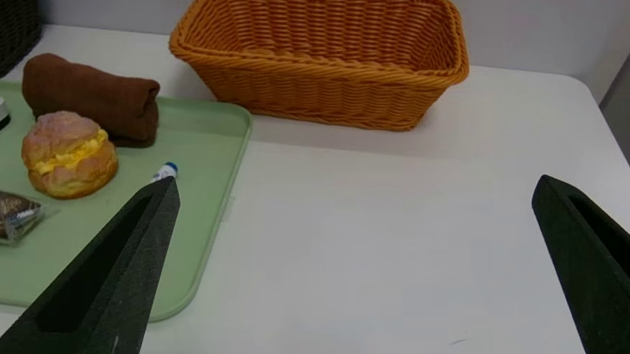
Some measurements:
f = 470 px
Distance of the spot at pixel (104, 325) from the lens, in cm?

7

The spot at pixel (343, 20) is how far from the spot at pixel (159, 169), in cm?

30

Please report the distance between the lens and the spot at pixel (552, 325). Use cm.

34

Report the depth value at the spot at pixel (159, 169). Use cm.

42

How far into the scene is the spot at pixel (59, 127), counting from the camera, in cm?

39

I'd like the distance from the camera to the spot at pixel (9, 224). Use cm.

35

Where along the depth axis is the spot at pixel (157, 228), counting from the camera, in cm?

10

